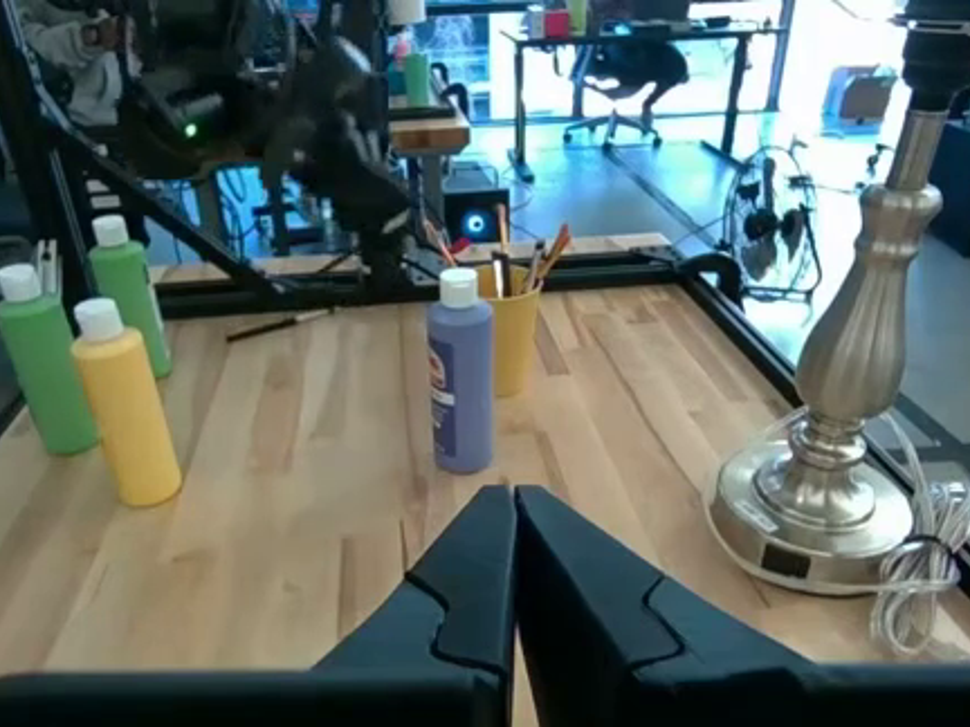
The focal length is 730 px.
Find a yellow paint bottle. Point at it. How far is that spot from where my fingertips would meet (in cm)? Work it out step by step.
Where the fingertips would meet: pixel (526, 527), depth ≈ 10.9 cm
Yellow paint bottle: pixel (108, 351), depth ≈ 50.2 cm
Ahead = object depth - fingertip depth = 50.2 - 10.9 = 39.3 cm
Right of the fingertips ≈ -24.9 cm
Down from the fingertips ≈ -5.4 cm
Straight-line distance = √(ahead² + right² + down²) = √(39.3² + (-24.9)² + (-5.4)²) = 46.8 cm
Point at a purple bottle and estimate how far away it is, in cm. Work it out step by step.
Position in the image: (456, 317)
Edge pixels: (432, 371), (492, 371)
Span in the image = 492 - 432 = 60 px
Physical span ≈ 4.6 cm
Distance from the camera = focal length × physical span / span in the image = 730 × 4.6 / 60 = 56.0 cm
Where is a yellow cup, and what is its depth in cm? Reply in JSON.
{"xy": [517, 310], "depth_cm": 64.1}
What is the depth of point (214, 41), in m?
0.552
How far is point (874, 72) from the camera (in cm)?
401.5
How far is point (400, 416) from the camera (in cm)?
67.0
